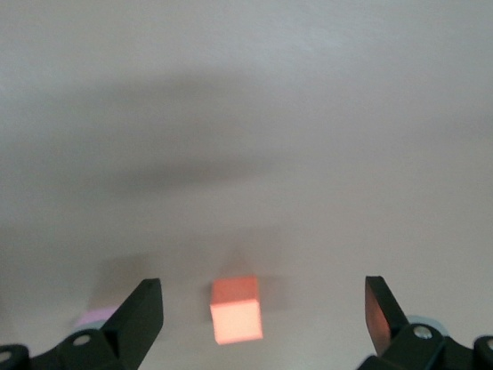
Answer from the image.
Planning a pinch grasp: is the orange cube at (235, 309) narrower than the 4.3 cm finger gap?
Options: No | Yes
Answer: No
What's the camera depth reading for the orange cube at (235, 309)?
Options: 45.3 cm | 20.8 cm
Answer: 45.3 cm
